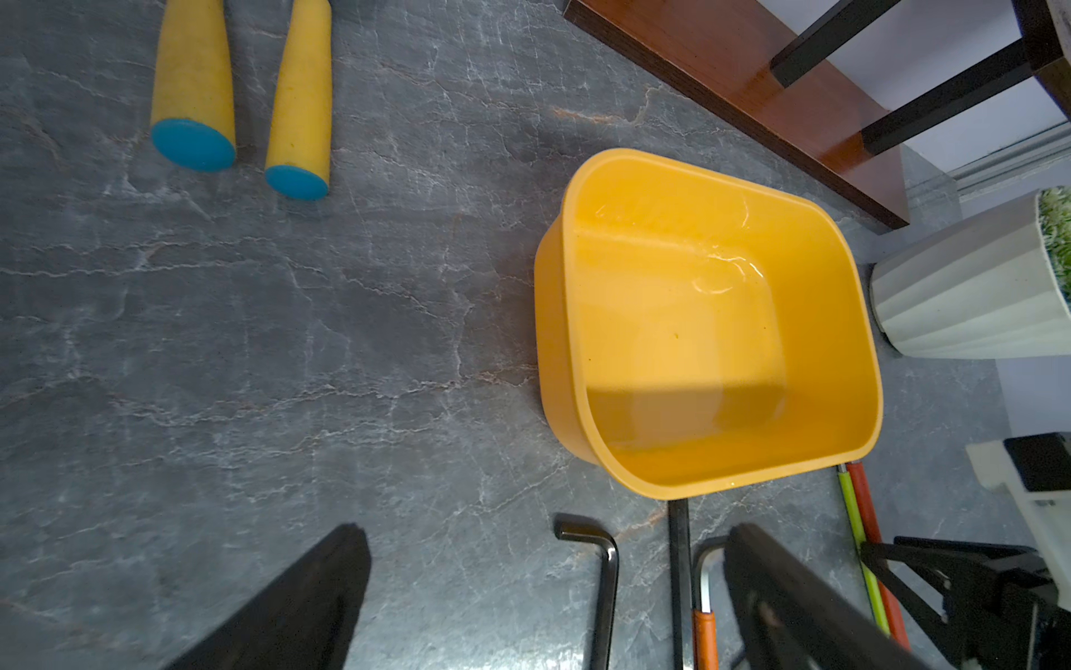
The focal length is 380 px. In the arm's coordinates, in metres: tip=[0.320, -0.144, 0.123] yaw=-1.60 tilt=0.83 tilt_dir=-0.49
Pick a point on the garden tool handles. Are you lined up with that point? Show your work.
Garden tool handles: at (191, 87)
Spot straight below the gripper: (444, 490)
Gap right in the picture ≈ -0.115 m
Gap up in the picture ≈ 0.148 m
Picture right, in the arm's axes = (cos(yaw), sin(yaw)) = (cos(-1.60), sin(-1.60)) = (-0.029, -1.000)
Picture up, in the arm's axes = (-sin(yaw), cos(yaw)) = (1.000, -0.029)
Move = gap right * picture right + gap up * picture up = -0.115 * (-0.029, -1.000) + 0.148 * (1.000, -0.029) = (0.151, 0.111) m
Goal = tip + move = (0.320, -0.144) + (0.151, 0.111) = (0.471, -0.033) m
Length of the move = sqrt(0.151^2 + 0.111^2) = 0.187 m
Lined up (within 0.02 m)? 0.187 >= 0.02, so no
